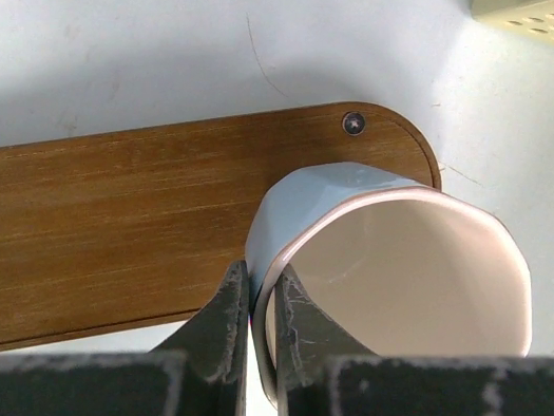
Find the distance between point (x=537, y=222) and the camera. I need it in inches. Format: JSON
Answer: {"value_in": 11.4}
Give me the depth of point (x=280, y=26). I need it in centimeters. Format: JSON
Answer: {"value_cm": 23.7}
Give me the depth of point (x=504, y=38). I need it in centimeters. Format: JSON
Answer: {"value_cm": 25.8}
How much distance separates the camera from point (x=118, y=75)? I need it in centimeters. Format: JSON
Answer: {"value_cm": 23.0}
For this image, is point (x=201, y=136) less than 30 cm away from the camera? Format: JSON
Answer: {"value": true}
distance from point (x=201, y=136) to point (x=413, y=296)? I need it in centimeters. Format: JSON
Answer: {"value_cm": 12.0}
